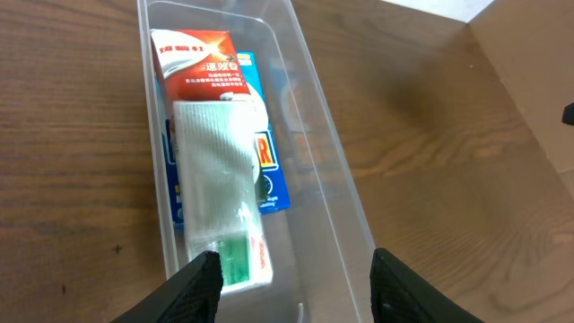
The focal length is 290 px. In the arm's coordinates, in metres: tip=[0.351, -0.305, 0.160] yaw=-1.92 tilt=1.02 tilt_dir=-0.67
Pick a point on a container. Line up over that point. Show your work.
Container: at (326, 273)
Spot straight below the gripper: (188, 293)
Gap right in the image ~ 0.127 m
Gap up in the image ~ 0.022 m
Image right, in the arm's axes = (cos(yaw), sin(yaw)) = (cos(-1.92), sin(-1.92)) = (-0.342, -0.940)
Image up, in the arm's axes = (-sin(yaw), cos(yaw)) = (0.940, -0.342)
Move = gap right * image right + gap up * image up = 0.127 * (-0.342, -0.940) + 0.022 * (0.940, -0.342) = (-0.023, -0.127) m
New position = tip + move = (0.351, -0.305) + (-0.023, -0.127) = (0.328, -0.432) m
Length of the move = sqrt((-0.023)**2 + (-0.127)**2) = 0.129 m
Already lined up (within 0.02 m)? 0.129 >= 0.02, so no
